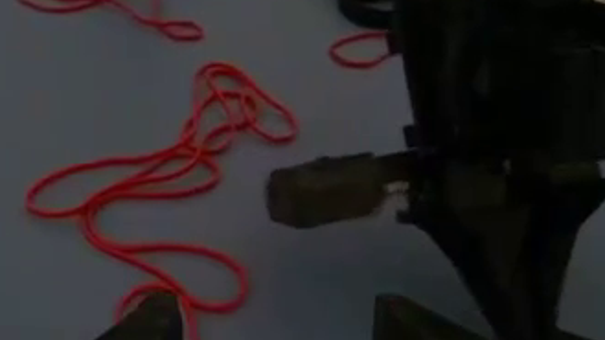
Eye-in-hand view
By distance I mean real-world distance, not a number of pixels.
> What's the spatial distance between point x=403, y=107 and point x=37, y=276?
roughly 24.8 cm
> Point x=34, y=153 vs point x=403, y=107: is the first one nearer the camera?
yes
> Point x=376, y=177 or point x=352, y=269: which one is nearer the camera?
point x=376, y=177
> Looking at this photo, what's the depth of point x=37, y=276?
roughly 23.0 cm
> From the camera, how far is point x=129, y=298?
roughly 23.4 cm
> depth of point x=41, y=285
roughly 22.8 cm
